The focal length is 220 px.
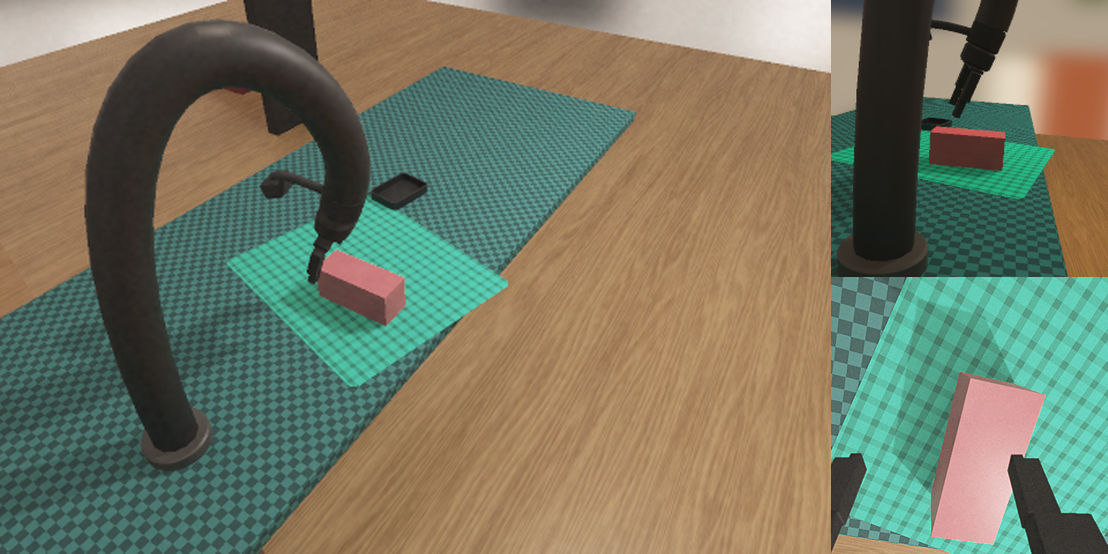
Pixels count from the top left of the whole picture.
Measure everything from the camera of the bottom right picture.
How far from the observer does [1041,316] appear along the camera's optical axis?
228 mm

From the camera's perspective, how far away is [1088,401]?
0.857ft

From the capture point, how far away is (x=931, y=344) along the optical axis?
21.6 centimetres

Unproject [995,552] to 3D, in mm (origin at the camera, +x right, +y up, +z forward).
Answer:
(34, -184, 299)

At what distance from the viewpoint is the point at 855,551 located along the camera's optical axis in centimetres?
123.0

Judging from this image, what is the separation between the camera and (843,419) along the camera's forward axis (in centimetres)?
22.0

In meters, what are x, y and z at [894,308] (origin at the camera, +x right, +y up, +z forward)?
(-0.070, 0.098, 0.202)

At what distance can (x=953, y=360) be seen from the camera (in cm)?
22.4

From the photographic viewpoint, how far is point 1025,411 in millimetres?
180

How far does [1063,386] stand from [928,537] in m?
0.240

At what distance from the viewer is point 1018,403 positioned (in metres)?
0.178

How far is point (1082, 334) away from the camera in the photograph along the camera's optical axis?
0.788 feet

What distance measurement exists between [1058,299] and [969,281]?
8.6 cm

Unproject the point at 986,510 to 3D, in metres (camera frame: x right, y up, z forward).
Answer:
(0.015, -0.085, 0.199)
